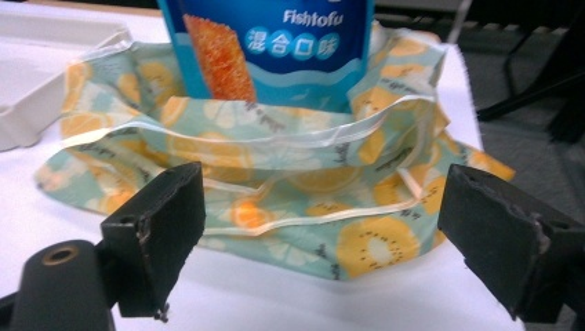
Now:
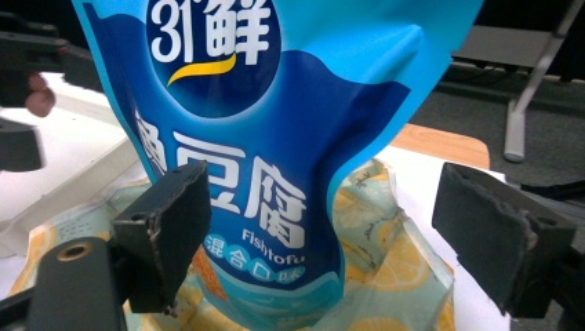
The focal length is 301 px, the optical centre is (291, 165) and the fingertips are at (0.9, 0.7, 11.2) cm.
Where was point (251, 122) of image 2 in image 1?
out of view
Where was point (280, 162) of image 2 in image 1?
out of view
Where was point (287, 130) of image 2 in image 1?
out of view
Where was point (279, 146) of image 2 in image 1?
out of view
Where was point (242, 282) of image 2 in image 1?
[280, 75]
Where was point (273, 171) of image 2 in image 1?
out of view
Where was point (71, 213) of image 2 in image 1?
[97, 53]
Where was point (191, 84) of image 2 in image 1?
out of view
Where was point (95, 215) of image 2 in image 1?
[121, 58]
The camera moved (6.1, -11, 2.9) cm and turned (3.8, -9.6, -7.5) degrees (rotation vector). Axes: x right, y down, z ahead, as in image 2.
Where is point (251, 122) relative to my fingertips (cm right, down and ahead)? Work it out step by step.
Same point in image 1: out of view, so can't triangulate
Depth: about 12.3 cm
Right of the camera = (x - centre x) * depth / focal length = (251 - 291) * 12.3 / 301 = -1.6 cm
Down from the camera = (y - centre y) * depth / focal length = (122 - 165) * 12.3 / 301 = -1.8 cm
Offset = (right, down, depth) - fingertips = (-1.6, -1.8, 12.3) - (0.9, 0.7, 11.2) = (-2.5, -2.5, 1.1) cm
Between the fingers? no
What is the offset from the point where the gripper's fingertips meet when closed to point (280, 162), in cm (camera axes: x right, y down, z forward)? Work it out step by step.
Same point in image 1: out of view, so can't triangulate
Depth: about 11.8 cm
Right of the camera = (x - centre x) * depth / focal length = (280 - 291) * 11.8 / 301 = -0.4 cm
Down from the camera = (y - centre y) * depth / focal length = (162 - 165) * 11.8 / 301 = -0.1 cm
Offset = (right, down, depth) - fingertips = (-0.4, -0.1, 11.8) - (0.9, 0.7, 11.2) = (-1.3, -0.8, 0.6) cm
Between the fingers? maybe
